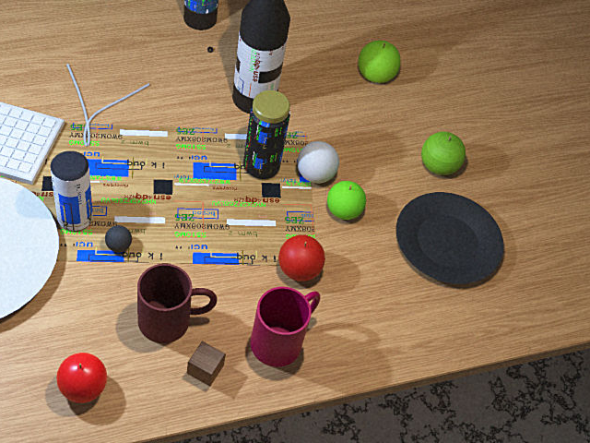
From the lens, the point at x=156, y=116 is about 1.55 m away.
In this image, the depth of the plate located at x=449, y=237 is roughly 1.48 m.
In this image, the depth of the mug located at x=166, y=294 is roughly 1.35 m.
